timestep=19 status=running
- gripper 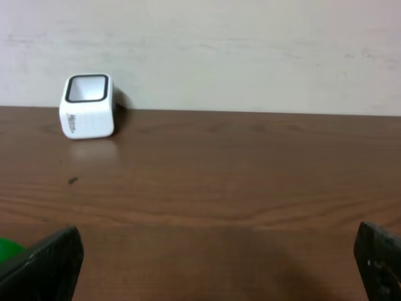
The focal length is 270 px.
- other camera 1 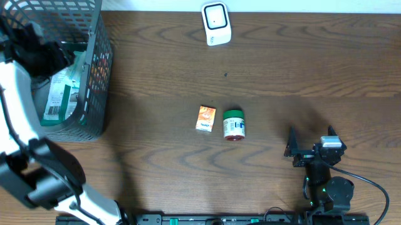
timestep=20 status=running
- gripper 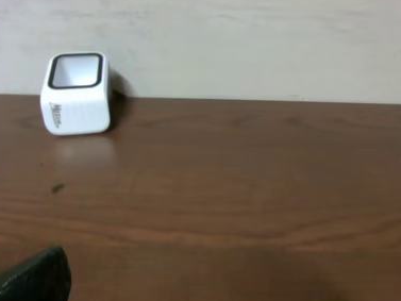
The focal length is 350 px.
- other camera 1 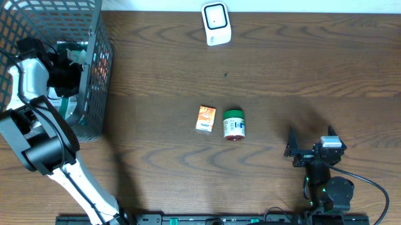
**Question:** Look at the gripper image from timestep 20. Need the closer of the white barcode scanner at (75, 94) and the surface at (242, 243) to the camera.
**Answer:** surface at (242, 243)

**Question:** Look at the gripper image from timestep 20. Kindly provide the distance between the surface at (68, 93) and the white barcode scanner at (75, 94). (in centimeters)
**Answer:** 0.9

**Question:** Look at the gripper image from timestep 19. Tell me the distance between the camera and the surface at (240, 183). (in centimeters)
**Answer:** 38.5

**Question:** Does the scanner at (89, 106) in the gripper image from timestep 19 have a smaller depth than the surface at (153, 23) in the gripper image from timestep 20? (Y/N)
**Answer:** Y

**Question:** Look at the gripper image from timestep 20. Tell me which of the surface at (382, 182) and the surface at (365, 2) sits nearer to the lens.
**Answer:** surface at (382, 182)

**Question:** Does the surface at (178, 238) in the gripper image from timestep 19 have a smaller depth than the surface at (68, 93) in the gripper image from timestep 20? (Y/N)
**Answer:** Y

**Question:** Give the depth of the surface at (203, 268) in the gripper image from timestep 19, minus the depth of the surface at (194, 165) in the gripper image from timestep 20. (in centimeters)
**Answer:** -16.5

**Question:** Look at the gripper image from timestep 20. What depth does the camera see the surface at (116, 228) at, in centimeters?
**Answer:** 34.7

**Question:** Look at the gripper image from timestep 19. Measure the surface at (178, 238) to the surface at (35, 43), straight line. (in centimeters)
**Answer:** 51.4

